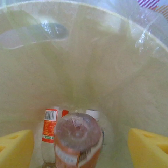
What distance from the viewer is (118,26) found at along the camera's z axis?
12.1 cm

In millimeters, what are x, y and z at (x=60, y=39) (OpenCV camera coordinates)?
(-29, -55, 170)

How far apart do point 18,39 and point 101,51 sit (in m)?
0.103

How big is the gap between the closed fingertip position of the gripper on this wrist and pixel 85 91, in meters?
0.200

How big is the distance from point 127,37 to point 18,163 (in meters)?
0.122

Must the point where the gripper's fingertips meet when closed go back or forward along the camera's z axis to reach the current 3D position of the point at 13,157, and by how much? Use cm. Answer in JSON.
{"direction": "back", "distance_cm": 2.7}

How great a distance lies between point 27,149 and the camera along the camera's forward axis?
0.267ft

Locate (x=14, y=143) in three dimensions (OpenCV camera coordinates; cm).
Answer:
(-3.6, 3.0, 6.9)

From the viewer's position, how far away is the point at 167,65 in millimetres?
104

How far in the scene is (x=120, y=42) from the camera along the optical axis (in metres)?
0.133

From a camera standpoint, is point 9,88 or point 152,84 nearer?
point 152,84

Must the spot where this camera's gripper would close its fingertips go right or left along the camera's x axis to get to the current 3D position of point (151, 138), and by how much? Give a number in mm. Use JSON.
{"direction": "right", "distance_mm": 39}

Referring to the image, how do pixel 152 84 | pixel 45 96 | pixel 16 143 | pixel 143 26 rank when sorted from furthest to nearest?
pixel 45 96, pixel 152 84, pixel 143 26, pixel 16 143

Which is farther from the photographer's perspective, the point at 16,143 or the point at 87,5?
the point at 87,5

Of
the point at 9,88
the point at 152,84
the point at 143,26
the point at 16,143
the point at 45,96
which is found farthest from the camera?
the point at 45,96

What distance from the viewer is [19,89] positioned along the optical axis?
0.795 ft

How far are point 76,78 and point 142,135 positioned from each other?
186 millimetres

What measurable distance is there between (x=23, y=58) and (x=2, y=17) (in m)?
0.069

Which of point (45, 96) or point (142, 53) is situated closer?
point (142, 53)

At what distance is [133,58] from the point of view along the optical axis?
0.437 ft

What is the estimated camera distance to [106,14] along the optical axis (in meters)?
0.120

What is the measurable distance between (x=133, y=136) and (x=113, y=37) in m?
0.092

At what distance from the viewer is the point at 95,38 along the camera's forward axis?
150 millimetres

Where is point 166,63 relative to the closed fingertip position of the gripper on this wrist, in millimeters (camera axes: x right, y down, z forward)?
(64, -51, 13)

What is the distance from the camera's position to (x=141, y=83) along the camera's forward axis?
5.73 inches

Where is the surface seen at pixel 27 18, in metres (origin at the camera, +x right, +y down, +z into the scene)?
(-0.060, -0.069, 0.141)

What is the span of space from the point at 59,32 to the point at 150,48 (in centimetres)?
10.0
